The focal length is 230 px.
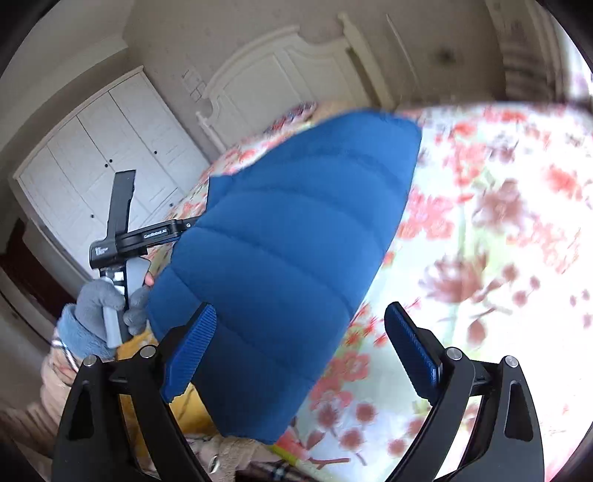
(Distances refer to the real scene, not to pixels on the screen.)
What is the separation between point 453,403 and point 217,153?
2401 mm

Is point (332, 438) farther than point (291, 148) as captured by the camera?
No

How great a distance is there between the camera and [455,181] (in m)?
0.218

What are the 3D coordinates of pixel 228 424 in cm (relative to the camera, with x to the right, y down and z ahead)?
(-4.3, 11.0, 10.4)

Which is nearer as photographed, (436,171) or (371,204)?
(371,204)

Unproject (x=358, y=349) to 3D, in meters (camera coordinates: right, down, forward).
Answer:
(0.046, 0.080, 0.159)

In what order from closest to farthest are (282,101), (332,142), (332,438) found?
(332,438)
(332,142)
(282,101)

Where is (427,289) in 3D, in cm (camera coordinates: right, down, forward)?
(10.3, 3.5, 16.0)

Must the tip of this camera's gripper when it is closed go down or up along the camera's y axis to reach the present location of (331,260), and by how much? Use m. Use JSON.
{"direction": "up", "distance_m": 0.027}

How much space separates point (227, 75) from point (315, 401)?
1775 mm

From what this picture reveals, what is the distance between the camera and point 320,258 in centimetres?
14.7

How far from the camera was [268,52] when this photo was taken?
3.243ft

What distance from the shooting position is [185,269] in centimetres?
16.6

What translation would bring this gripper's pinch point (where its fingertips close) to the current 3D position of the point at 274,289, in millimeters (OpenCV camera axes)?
(-16, -9, 8)

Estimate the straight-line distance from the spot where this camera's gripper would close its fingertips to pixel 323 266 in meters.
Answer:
0.032

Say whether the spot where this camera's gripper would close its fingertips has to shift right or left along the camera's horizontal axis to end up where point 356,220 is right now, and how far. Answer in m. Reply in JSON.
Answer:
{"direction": "right", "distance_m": 0.041}

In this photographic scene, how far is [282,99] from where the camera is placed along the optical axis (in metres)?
1.248

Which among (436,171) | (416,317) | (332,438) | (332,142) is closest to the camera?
(332,438)

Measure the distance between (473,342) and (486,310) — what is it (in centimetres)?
2.6

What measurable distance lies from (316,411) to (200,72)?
82.52 inches

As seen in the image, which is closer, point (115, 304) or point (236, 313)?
point (236, 313)

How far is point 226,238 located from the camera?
0.558 ft

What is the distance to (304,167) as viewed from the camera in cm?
19.0

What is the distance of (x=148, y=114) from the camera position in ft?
5.476

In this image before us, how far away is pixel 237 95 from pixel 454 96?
4.543 feet

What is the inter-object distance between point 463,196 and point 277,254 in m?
0.207

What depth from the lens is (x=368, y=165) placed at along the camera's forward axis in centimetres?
18.5
